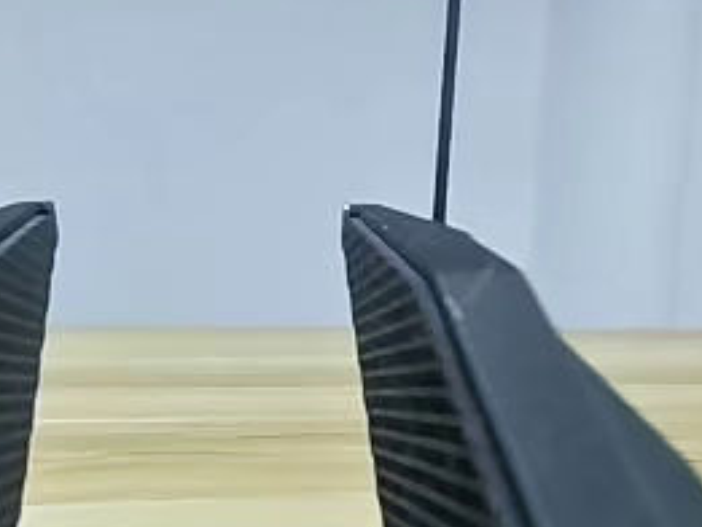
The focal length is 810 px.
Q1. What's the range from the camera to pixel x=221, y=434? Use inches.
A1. I'd estimate 25.0 inches.

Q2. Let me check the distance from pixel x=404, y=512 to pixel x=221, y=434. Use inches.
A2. approx 22.7 inches

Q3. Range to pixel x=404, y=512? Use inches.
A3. Approximately 3.1 inches.

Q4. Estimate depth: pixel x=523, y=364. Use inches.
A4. Its depth is about 2.7 inches.

